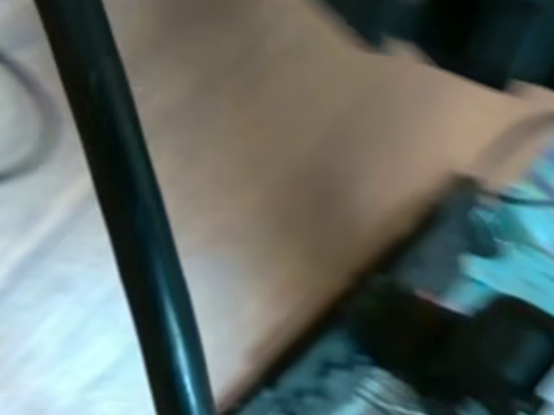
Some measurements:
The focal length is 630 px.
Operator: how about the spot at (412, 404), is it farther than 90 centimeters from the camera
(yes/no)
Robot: No
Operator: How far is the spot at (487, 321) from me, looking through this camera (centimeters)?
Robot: Roughly 39.6 centimeters.
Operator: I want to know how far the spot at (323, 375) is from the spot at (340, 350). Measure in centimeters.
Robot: Approximately 2.4 centimeters.
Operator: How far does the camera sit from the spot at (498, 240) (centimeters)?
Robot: Estimated at 57.7 centimeters.
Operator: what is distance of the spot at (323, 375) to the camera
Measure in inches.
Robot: The depth is 18.7 inches.
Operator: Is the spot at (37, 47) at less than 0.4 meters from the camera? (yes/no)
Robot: Yes
